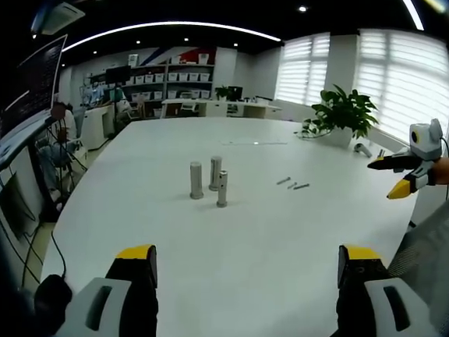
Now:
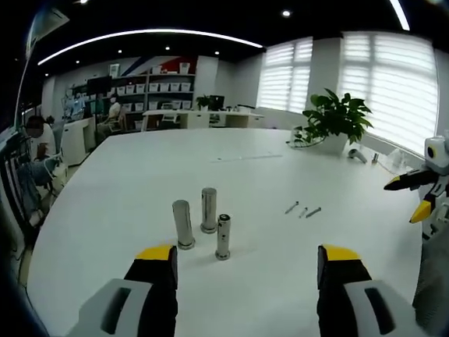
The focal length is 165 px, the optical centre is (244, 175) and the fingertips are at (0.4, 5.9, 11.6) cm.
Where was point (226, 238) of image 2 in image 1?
[224, 187]
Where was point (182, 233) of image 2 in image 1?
[195, 188]
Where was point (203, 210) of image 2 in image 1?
[211, 173]
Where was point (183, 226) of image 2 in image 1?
[196, 183]
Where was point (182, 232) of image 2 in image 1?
[195, 187]
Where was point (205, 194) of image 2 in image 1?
[213, 161]
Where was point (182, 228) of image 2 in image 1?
[195, 185]
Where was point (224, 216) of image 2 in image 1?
[223, 172]
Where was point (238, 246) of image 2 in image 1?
[236, 200]
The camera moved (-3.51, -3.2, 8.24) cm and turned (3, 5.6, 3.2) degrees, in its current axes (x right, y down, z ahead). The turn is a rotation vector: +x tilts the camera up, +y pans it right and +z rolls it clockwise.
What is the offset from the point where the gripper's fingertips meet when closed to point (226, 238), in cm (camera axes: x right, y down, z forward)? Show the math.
Match in image 1: (224, 187)
Lens distortion: too large to triangulate
Estimated depth ≈ 17.4 cm
Right of the camera ≈ -2.0 cm
Down from the camera ≈ 7.0 cm
From the fingertips = (right, down, depth) - fingertips = (-2.0, 7.0, 17.4) - (0.4, 5.9, 11.6) = (-2.4, 1.1, 5.8) cm
Between the fingers? no
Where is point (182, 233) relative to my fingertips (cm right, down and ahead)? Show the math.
Match in image 1: (195, 188)
Lens distortion: too large to triangulate
Estimated depth ≈ 18.2 cm
Right of the camera ≈ -7.4 cm
Down from the camera ≈ 7.0 cm
From the fingertips = (right, down, depth) - fingertips = (-7.4, 7.0, 18.2) - (0.4, 5.9, 11.6) = (-7.8, 1.1, 6.6) cm
Between the fingers? no
